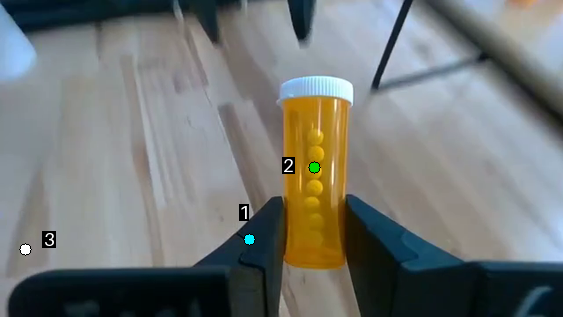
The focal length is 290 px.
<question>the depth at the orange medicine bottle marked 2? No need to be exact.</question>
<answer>4 in</answer>
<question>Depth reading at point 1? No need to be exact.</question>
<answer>3 in</answer>
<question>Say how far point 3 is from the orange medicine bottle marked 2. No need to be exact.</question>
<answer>12 in</answer>
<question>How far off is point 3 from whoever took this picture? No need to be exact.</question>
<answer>10 in</answer>
